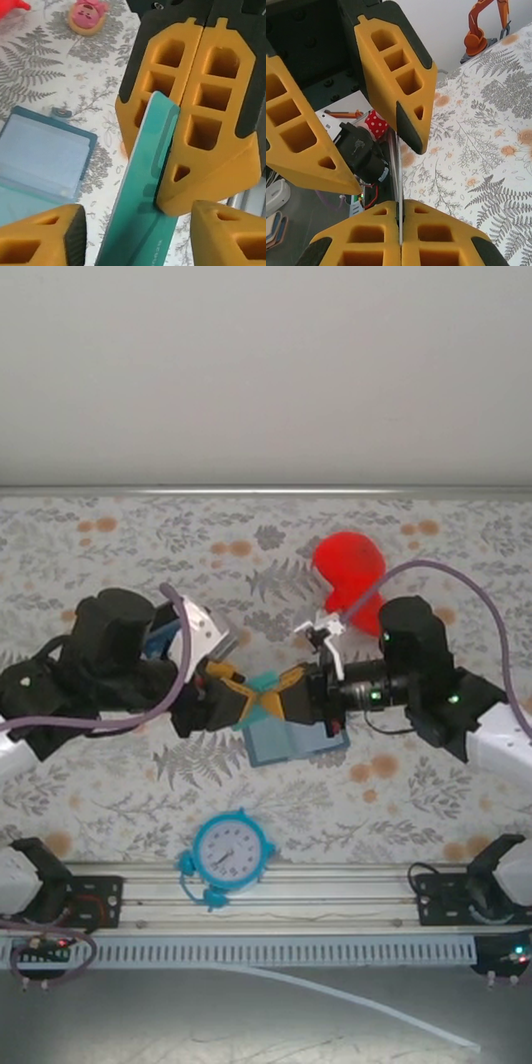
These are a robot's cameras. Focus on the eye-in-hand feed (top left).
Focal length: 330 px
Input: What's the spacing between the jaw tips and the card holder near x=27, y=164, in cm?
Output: around 27.7cm
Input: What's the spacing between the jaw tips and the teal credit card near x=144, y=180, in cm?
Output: around 1.2cm
